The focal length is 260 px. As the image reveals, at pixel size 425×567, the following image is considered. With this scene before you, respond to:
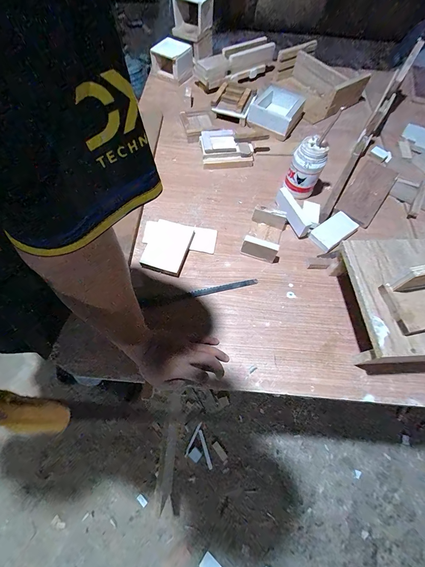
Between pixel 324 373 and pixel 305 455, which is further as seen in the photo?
pixel 305 455

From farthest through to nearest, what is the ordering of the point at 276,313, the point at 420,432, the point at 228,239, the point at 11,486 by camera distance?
the point at 420,432 > the point at 11,486 > the point at 228,239 > the point at 276,313

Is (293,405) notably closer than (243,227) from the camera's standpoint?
No

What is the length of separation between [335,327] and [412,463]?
1000 millimetres

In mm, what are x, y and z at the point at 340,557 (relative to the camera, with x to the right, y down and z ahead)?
(450, 960, 909)

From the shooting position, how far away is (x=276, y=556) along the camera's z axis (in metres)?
0.906

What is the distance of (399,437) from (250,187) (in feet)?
3.936

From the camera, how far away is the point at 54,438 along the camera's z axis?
3.425ft

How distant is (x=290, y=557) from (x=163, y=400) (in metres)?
0.694

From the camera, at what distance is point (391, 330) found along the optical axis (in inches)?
16.70

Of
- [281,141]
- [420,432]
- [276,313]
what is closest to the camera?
[276,313]

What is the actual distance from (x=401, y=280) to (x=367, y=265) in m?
0.079

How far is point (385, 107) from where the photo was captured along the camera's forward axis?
2.489ft

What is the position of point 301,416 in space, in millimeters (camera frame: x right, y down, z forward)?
(377, 564, 1098)

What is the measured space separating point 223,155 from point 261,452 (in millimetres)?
1110

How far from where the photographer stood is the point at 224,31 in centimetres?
83.7

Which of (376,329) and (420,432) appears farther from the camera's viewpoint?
(420,432)

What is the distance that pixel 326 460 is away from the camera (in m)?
1.036

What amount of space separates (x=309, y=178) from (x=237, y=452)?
1.040 metres

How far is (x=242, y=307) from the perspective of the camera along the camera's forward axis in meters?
0.552

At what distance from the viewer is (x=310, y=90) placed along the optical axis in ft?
2.911

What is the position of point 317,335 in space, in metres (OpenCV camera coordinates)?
(0.214, 0.105, 0.526)

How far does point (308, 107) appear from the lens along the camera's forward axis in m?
0.912
